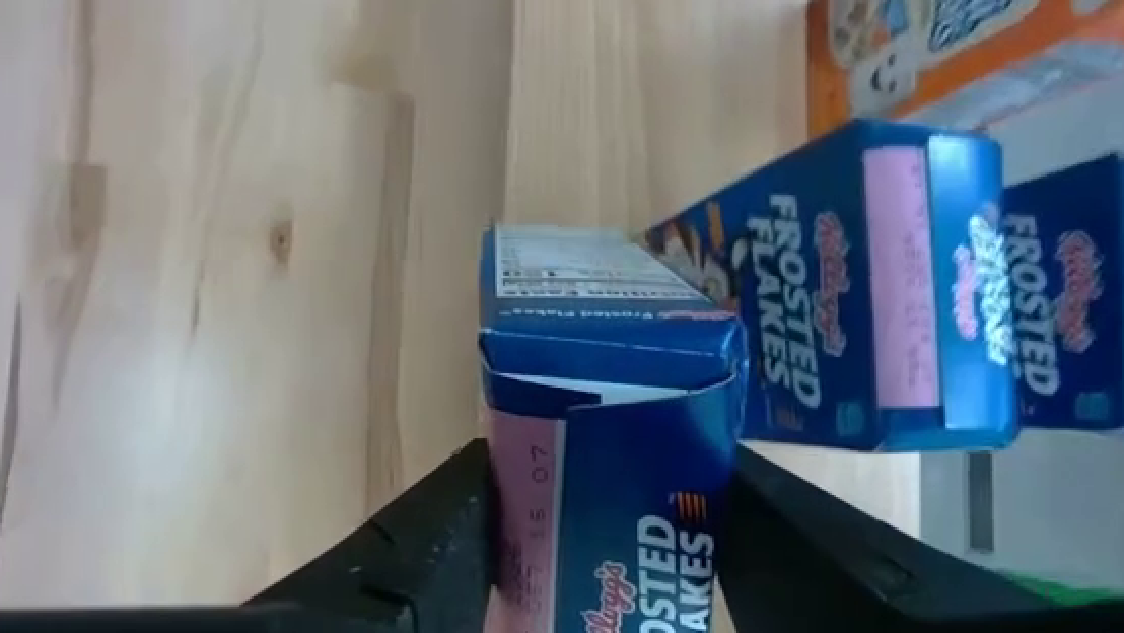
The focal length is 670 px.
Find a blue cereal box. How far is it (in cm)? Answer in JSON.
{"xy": [613, 356], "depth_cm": 9.0}
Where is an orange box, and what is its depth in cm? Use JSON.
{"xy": [930, 61], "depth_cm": 22.8}
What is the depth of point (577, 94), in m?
0.25
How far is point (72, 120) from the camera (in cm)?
23.5
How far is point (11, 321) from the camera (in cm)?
22.5
